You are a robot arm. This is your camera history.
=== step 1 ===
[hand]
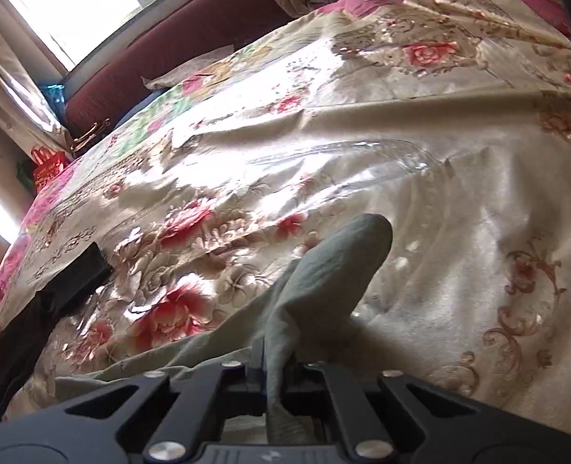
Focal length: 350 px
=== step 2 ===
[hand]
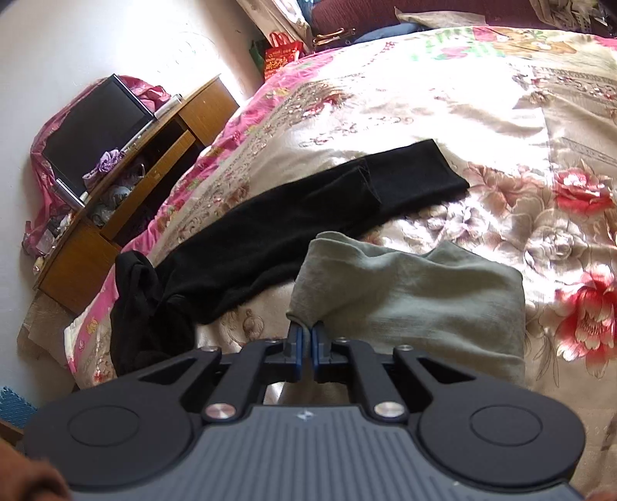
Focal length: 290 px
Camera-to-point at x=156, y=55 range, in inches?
53.6
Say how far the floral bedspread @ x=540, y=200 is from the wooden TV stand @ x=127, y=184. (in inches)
54.9
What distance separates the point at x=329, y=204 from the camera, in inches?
14.4
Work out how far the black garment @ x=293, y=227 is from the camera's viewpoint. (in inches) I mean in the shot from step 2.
15.2
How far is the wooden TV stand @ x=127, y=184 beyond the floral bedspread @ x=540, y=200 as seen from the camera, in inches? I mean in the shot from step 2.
33.2
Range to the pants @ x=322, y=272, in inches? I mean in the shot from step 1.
6.3
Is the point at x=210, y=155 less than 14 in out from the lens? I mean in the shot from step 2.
no
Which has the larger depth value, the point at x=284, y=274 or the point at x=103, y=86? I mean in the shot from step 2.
point at x=103, y=86
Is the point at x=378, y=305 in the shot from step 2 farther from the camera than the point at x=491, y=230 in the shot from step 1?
no
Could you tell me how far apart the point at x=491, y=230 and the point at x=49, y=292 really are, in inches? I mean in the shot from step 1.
25.0
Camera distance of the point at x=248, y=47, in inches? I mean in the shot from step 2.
75.1
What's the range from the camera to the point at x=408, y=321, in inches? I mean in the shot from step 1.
9.1
